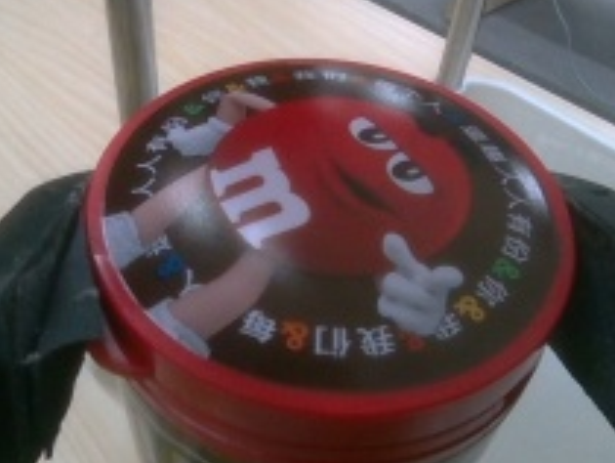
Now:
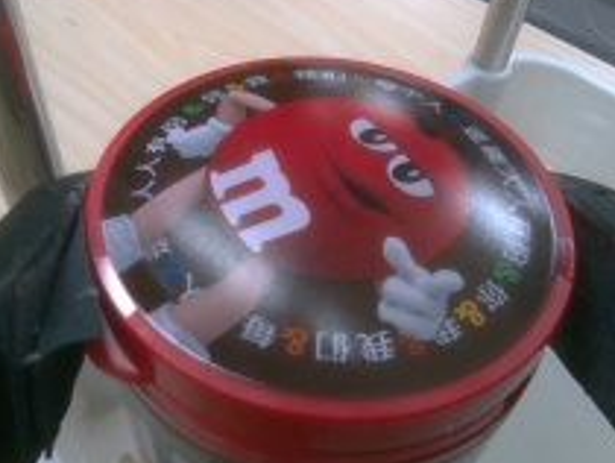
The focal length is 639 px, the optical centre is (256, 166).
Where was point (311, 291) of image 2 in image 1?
moved
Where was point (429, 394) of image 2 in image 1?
on the gripper
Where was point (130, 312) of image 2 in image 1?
moved
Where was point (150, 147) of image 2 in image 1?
on the gripper
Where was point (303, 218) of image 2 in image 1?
moved
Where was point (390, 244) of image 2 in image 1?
moved
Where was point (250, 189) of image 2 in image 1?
moved
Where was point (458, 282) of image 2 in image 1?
moved
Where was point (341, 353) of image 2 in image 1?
moved
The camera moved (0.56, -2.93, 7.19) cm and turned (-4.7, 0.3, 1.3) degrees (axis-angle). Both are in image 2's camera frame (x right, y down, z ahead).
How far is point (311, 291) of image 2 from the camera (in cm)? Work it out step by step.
In image 1: it moved, so can't triangulate
Depth ≈ 7.0 cm
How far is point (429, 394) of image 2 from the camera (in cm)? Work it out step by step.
In image 1: it moves with the camera, so can't triangulate
Depth ≈ 6.3 cm
